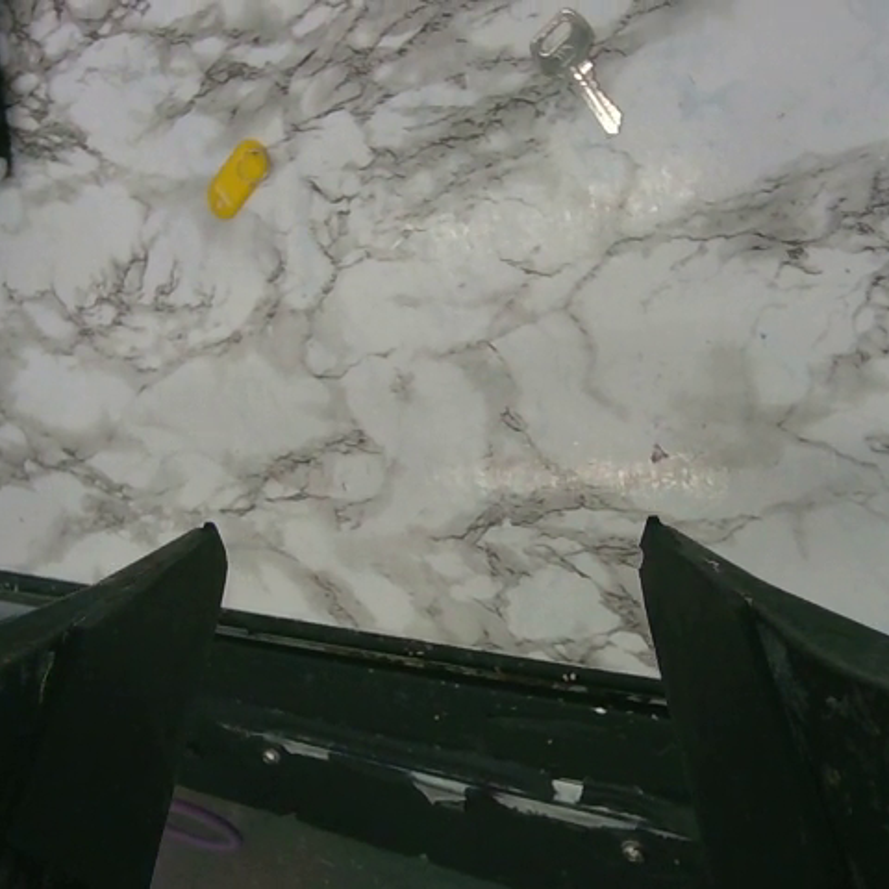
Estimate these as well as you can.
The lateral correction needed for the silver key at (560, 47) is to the right.
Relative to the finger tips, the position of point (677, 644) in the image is lower.
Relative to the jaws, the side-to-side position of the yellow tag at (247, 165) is 10.3 cm left.
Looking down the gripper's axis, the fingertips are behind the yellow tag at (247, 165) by 27.5 cm.
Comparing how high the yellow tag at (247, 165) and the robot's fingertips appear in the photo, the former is higher.
